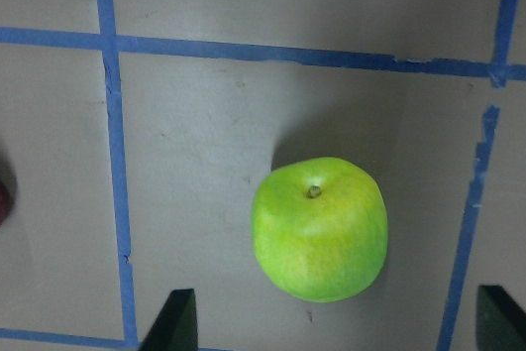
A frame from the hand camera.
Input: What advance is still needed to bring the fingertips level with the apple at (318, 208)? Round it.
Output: around 0.08 metres
